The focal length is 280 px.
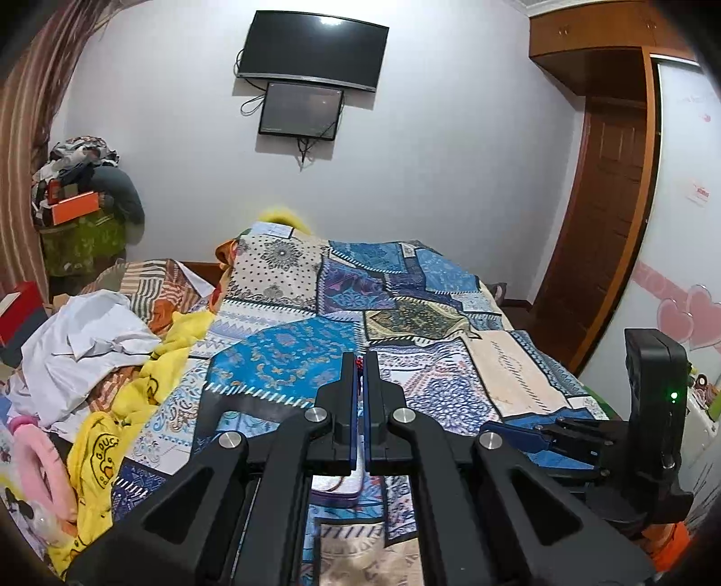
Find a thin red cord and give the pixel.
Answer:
(359,364)

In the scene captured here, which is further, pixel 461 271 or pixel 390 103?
pixel 390 103

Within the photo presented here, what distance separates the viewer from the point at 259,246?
0.661m

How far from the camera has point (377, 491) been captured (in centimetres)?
22.8

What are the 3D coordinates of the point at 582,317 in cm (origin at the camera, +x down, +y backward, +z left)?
(19.0, -149.4, -156.4)

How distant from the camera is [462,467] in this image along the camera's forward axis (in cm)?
6.3

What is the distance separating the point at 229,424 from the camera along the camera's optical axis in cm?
26.0

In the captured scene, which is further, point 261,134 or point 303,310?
point 261,134

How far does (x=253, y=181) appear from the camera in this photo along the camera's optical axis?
132.1 centimetres

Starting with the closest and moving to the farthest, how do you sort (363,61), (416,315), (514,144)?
(416,315) → (363,61) → (514,144)

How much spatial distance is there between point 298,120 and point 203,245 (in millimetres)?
877

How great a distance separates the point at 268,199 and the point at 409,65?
111.9cm

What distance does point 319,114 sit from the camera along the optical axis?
1161 mm

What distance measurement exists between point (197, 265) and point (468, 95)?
1711 millimetres

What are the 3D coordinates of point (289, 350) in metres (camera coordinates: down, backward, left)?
(0.089, -0.399, 0.107)

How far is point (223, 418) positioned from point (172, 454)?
0.089 m

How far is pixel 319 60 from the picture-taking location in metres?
1.017

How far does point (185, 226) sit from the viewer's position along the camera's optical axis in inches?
52.22
